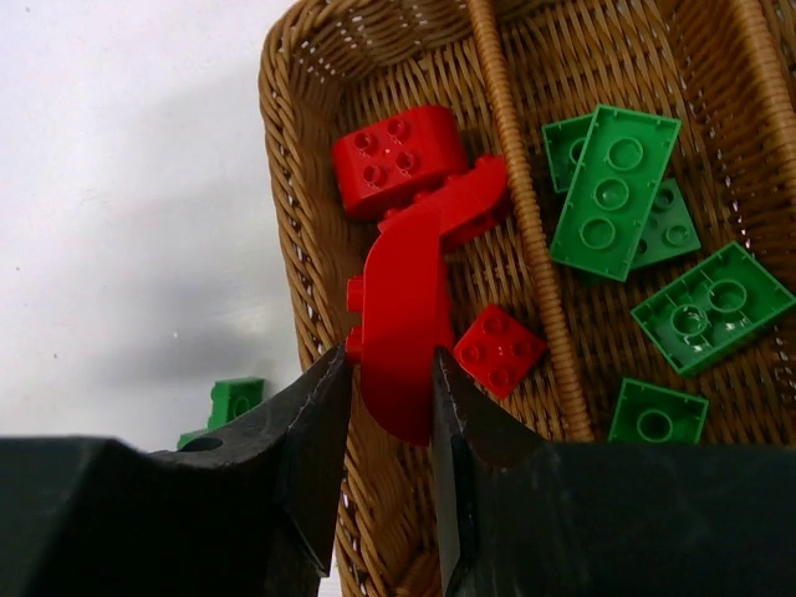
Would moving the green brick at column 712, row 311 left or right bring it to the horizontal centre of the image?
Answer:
left
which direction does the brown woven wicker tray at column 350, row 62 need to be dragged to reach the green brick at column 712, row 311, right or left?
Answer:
right
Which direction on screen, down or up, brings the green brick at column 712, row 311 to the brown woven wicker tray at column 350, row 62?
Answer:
up
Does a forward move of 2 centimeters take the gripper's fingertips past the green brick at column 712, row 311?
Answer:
no
